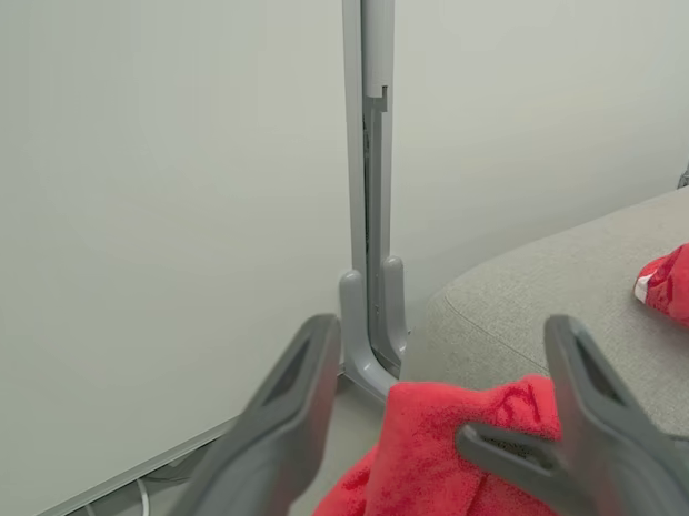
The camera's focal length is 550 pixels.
**How far from the camera would you say the surface at (236, 170) is in inches? Digits only.**
26.2

**How far is the surface at (362, 315) from me, looking through this camera in inches? Digits only.**
33.9

**i need the depth for the surface at (199, 402)
(Unit: inches) Digits only.**
29.4

**What's the z-distance of the surface at (323, 125) from the camera in inches? Digits only.**
27.8

**I wonder if the surface at (450, 140) is further away from the camera than the surface at (190, 316).**
Yes.

